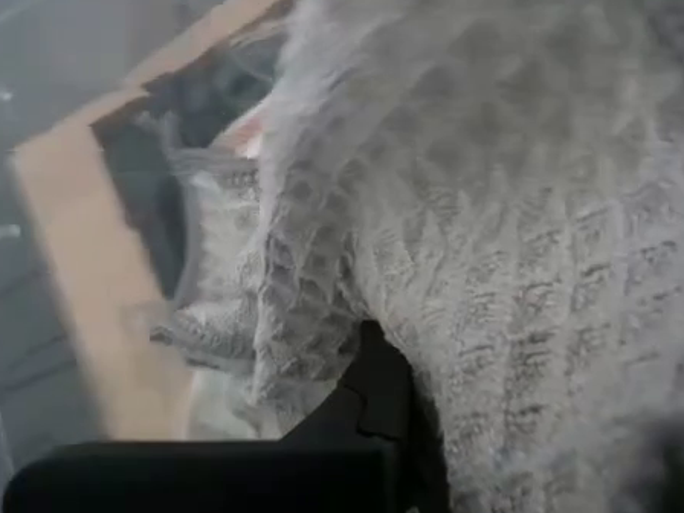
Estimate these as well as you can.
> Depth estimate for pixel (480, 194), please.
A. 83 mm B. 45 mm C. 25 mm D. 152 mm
A
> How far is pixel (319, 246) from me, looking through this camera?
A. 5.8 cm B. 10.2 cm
B
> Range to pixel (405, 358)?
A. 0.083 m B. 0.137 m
A
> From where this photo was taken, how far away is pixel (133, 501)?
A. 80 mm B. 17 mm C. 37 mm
C
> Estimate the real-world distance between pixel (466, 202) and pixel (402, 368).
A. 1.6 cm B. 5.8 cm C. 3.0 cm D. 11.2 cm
C
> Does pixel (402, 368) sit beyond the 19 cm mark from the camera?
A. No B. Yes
A
